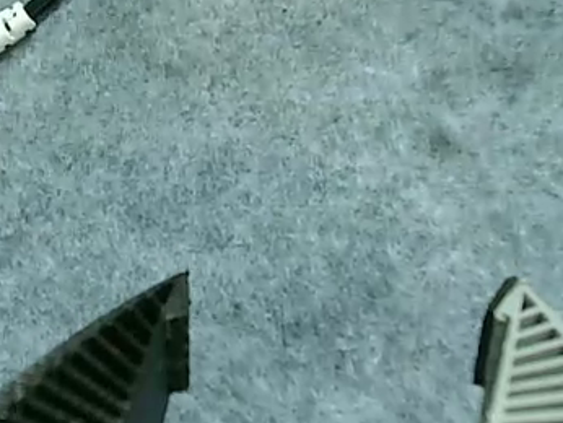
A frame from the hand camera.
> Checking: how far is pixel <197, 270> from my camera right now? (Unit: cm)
Close to 17.2 cm.
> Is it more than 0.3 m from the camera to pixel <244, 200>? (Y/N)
N
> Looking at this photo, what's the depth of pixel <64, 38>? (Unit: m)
It's roughly 0.198 m from the lens.
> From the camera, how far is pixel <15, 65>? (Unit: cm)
About 19.9 cm from the camera.
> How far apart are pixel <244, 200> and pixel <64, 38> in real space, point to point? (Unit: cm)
It comes to 7.2 cm.
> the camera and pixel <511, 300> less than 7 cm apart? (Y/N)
N
